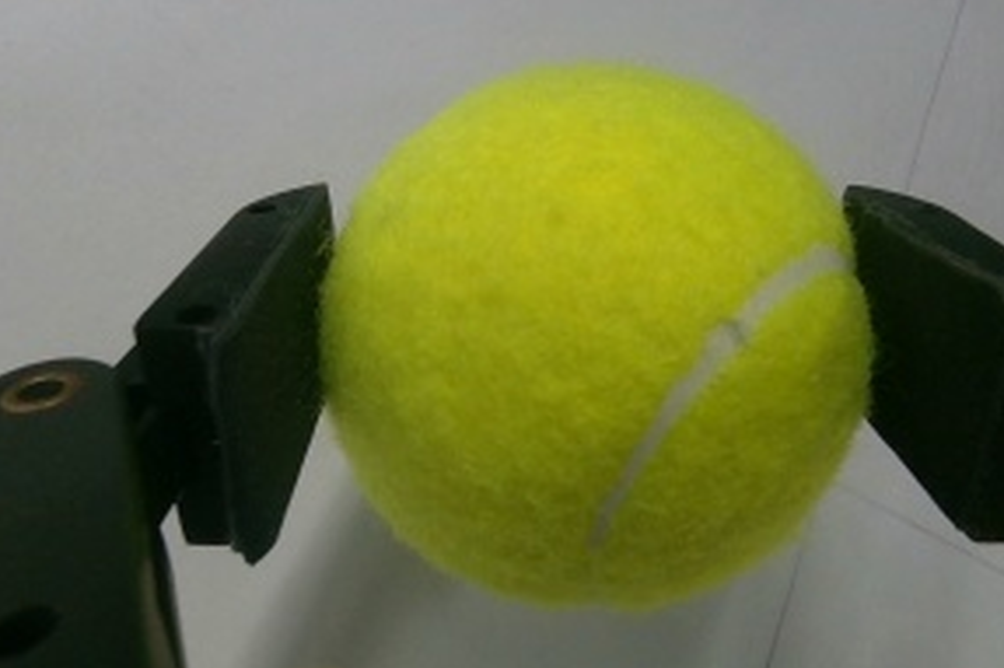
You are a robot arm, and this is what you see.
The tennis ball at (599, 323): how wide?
0.067 meters
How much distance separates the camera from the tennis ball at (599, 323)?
0.079 meters
